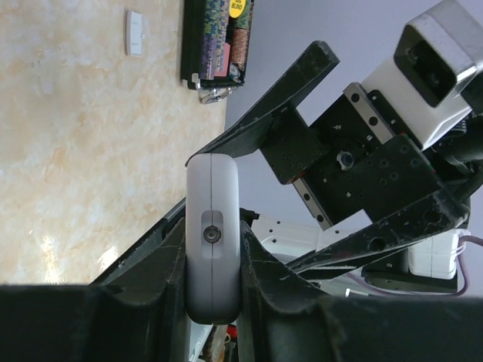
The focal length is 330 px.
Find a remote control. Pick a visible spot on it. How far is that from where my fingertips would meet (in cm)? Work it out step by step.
Where the fingertips would meet: at (212, 228), depth ≈ 14.9 cm
Remote control: at (213, 192), depth ≈ 10.2 cm
Ahead = object depth - fingertip depth = 10.2 - 14.9 = -4.7 cm
Right of the fingertips ≈ 0.0 cm
Down from the fingertips ≈ -1.7 cm
Straight-line distance = sqrt(ahead^2 + right^2 + down^2) = sqrt((-4.7)^2 + 0.0^2 + (-1.7)^2) = 5.0 cm
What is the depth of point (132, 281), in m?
0.080
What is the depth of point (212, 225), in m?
0.100
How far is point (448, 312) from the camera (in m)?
0.033
